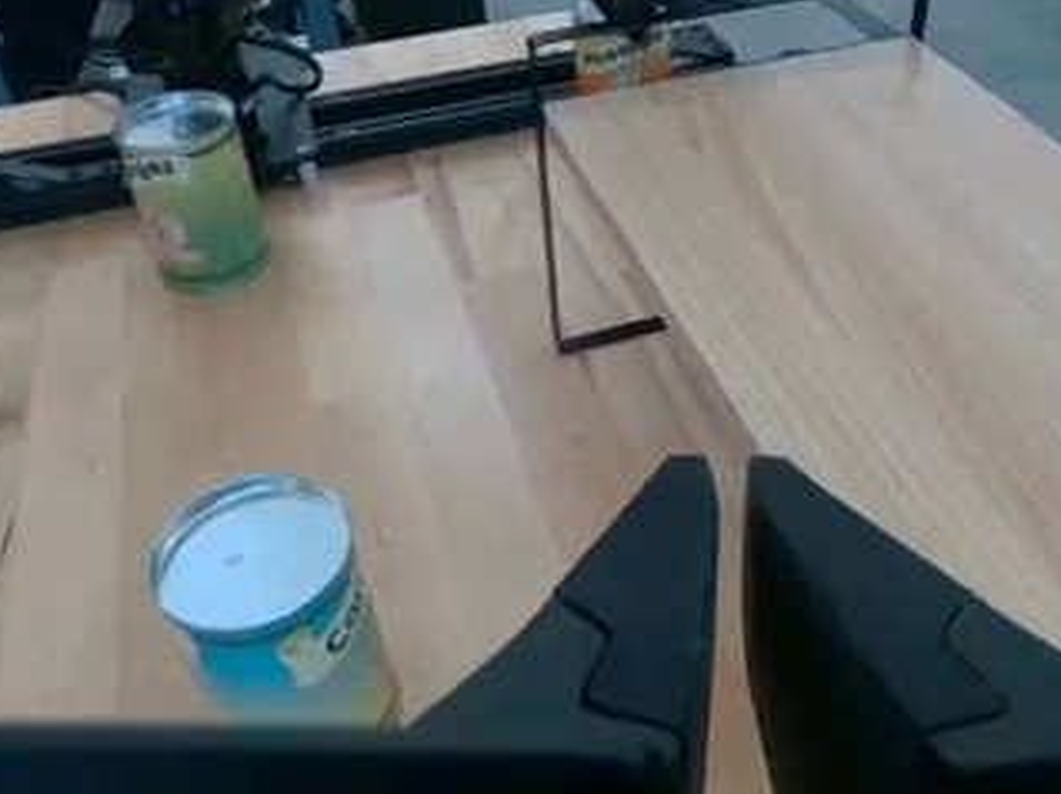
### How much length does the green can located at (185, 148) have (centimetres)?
11.5

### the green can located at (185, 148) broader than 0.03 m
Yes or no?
Yes

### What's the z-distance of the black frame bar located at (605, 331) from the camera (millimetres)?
603

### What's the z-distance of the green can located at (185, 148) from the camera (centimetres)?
59.0

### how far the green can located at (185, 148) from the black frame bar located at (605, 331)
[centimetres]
25.2

